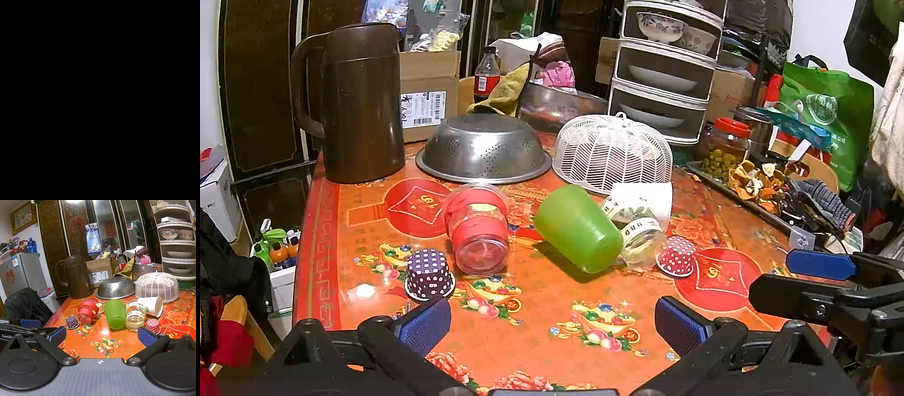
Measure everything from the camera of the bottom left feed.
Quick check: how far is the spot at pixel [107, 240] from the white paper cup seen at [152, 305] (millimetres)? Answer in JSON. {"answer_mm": 1010}
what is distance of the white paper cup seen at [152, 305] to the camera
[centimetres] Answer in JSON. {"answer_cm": 31.4}
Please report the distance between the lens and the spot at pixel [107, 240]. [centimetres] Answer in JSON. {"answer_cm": 109.0}
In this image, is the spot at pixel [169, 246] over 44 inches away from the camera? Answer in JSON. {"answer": false}
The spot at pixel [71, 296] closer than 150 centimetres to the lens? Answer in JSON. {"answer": true}
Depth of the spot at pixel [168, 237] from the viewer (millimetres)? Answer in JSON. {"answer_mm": 422}
